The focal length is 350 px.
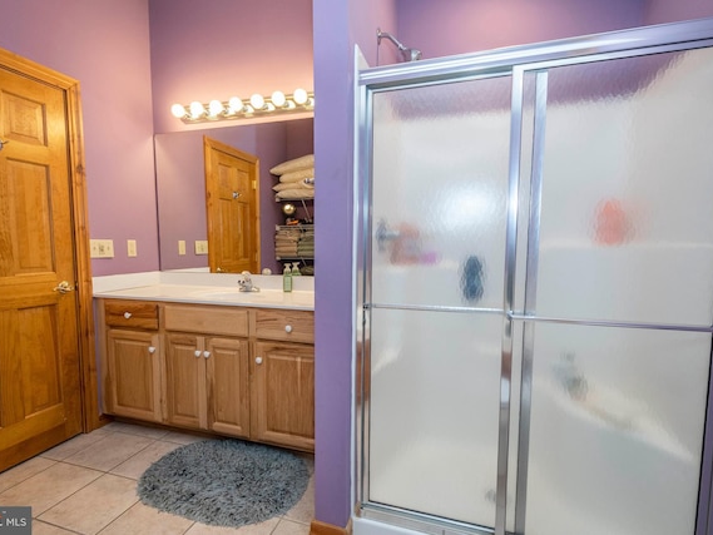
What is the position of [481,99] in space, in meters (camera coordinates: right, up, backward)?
(0.43, 0.58, -1.22)

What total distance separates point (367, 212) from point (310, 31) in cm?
161

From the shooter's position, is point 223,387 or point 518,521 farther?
point 223,387

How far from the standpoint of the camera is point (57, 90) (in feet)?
6.41

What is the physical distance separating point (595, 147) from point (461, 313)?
69 centimetres

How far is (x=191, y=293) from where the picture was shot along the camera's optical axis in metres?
2.28

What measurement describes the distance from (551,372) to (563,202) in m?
0.59

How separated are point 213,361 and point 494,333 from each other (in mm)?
1517

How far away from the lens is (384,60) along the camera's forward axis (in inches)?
68.4

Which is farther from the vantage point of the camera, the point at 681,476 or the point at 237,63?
the point at 237,63

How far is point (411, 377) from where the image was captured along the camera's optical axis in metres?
1.37

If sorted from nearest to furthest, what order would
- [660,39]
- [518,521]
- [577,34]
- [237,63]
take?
1. [660,39]
2. [518,521]
3. [577,34]
4. [237,63]

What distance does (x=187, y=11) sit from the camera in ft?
7.92

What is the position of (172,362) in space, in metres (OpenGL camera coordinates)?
(-1.10, -0.57, -2.04)

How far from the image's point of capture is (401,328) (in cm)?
137

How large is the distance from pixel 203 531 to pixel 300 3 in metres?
2.92

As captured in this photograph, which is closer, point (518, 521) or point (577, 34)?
point (518, 521)

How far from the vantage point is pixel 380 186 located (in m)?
1.34

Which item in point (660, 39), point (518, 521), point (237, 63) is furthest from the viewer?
point (237, 63)

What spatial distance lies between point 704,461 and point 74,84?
339 cm

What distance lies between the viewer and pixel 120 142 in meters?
2.34

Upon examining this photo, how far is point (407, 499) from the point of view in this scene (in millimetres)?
1405

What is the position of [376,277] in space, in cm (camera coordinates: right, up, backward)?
(8, -4, -137)
